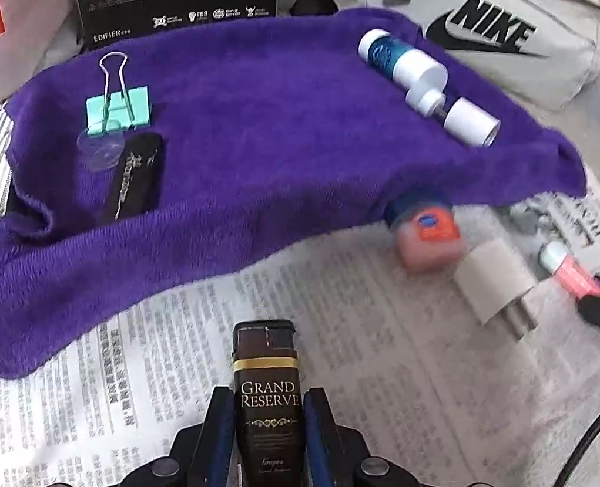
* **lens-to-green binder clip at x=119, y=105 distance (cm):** 19.7
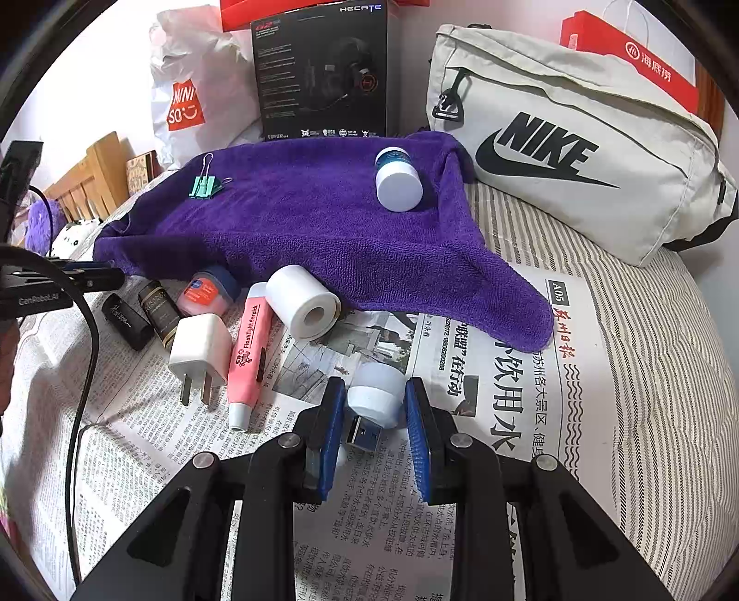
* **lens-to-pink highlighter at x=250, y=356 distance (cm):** 12.6
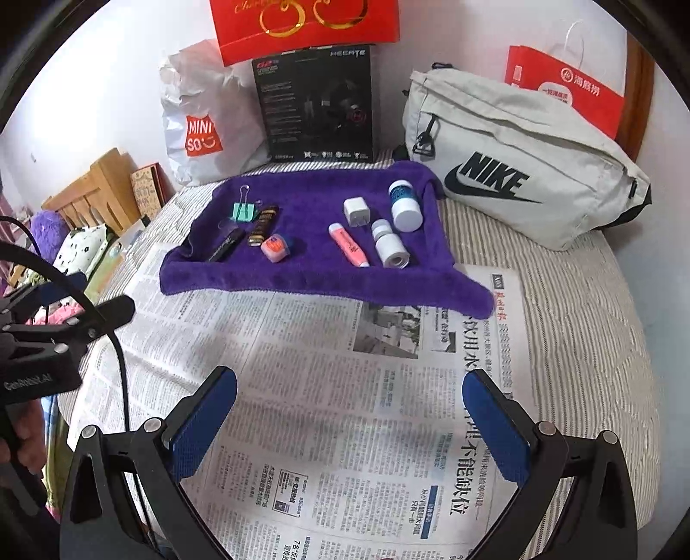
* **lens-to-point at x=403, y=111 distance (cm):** 42.3
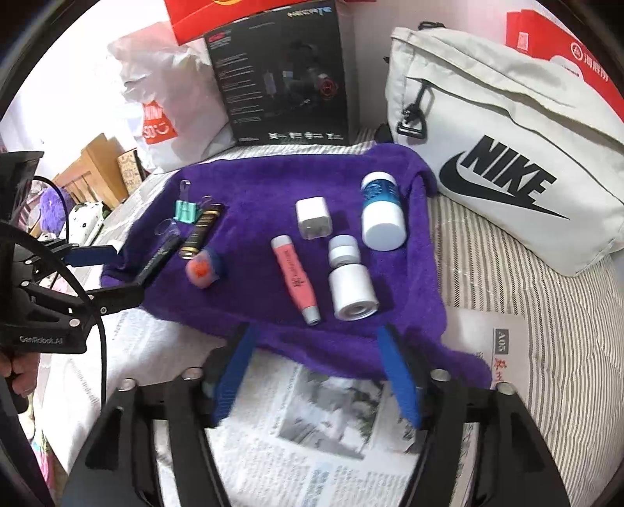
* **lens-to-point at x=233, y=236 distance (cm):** 24.2
